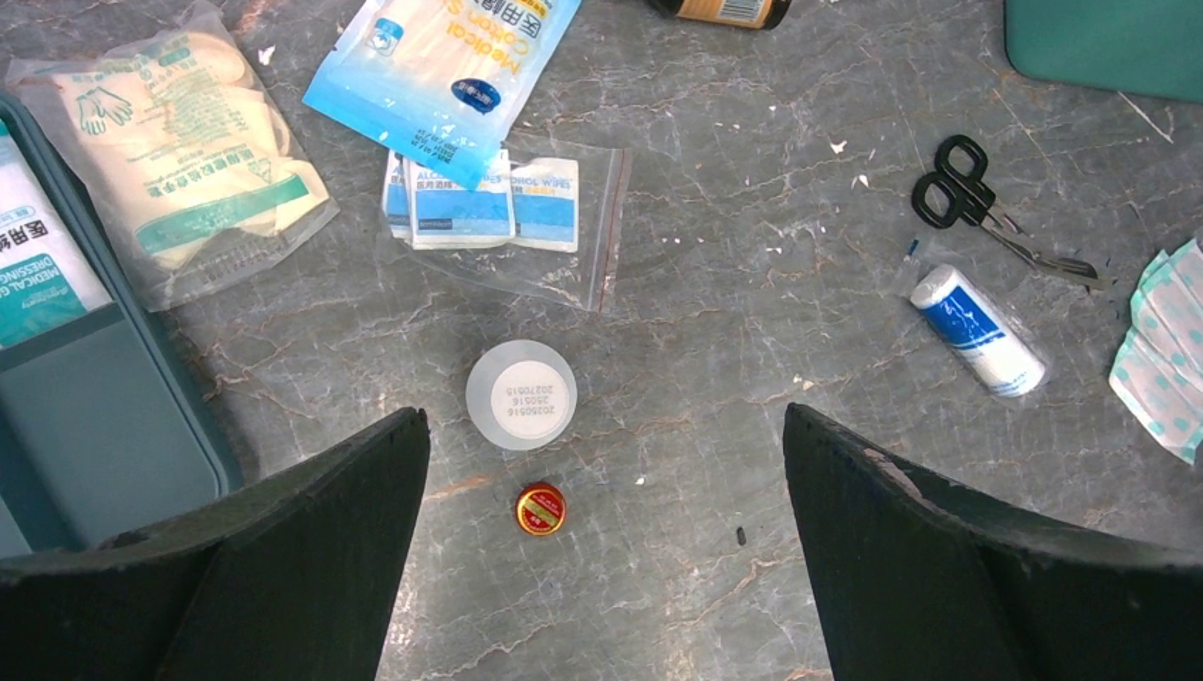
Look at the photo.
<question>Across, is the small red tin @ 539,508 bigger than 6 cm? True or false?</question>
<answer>False</answer>
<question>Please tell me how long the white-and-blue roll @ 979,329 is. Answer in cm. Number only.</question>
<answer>9.0</answer>
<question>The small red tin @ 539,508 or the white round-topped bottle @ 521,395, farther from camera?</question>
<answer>small red tin</answer>
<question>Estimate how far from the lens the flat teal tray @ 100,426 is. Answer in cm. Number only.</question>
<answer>27.8</answer>
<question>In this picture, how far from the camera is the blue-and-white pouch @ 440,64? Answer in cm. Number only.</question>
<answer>30.6</answer>
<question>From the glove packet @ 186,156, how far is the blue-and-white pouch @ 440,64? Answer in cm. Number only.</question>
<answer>12.5</answer>
